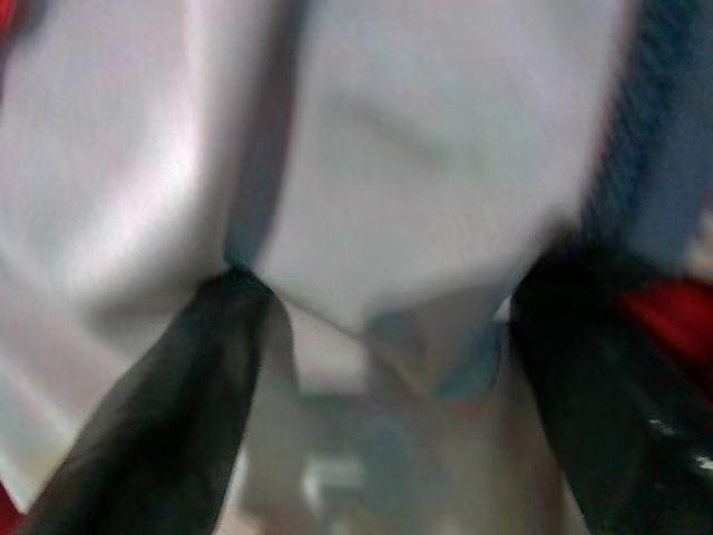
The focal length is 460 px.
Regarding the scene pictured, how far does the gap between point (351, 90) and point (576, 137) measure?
3.5 centimetres

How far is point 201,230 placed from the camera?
7.8cm

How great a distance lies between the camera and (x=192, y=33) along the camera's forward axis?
0.07 metres

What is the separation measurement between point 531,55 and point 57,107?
7.7 cm

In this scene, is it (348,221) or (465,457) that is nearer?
(348,221)

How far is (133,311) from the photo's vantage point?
85 mm

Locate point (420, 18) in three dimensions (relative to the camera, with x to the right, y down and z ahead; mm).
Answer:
(9, -37, 68)

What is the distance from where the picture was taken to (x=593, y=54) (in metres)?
0.07

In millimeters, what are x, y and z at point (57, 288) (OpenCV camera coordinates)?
(-56, 5, 85)

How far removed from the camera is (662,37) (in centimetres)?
6.3

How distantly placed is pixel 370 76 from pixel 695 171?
51 mm

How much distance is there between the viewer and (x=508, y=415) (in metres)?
0.10

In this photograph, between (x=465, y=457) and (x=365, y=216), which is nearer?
(x=365, y=216)

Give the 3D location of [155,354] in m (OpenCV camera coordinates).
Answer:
(-0.030, 0.013, 0.066)

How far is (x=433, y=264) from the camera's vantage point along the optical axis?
0.255 ft

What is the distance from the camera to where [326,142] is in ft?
0.25

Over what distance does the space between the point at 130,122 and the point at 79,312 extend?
0.04m

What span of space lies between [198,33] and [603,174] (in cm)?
6.4

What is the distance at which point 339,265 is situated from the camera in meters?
0.08
